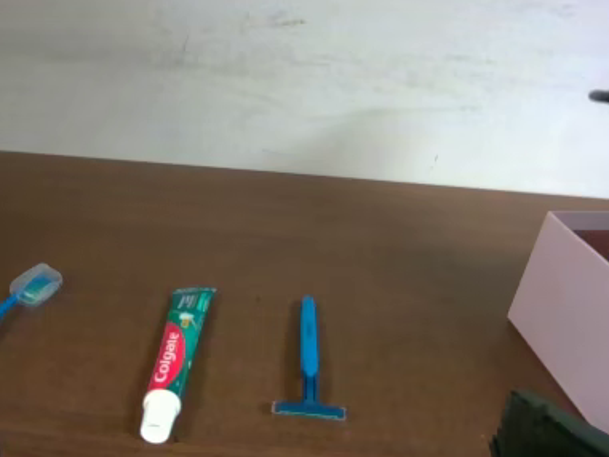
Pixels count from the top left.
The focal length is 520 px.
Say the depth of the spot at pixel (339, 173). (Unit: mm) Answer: 633mm.
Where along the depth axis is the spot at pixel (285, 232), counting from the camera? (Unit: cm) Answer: 50.1cm.
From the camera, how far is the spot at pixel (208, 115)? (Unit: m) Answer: 0.596m.
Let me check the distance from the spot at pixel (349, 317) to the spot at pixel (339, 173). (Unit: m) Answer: 0.270m.
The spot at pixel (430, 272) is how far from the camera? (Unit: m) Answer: 0.466m.
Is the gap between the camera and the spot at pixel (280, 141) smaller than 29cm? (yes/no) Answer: No.
